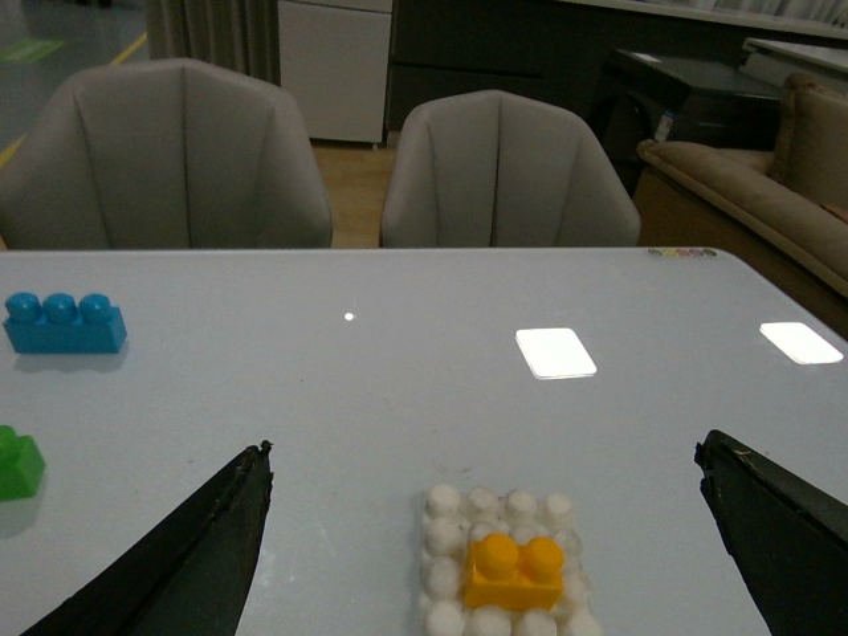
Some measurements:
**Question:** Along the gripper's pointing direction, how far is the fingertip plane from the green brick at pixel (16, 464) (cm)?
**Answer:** 20.7 centimeters

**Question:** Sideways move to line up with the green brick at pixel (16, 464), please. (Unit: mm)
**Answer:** 310 millimeters to the left

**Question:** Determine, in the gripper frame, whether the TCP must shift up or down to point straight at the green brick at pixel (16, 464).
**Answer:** down

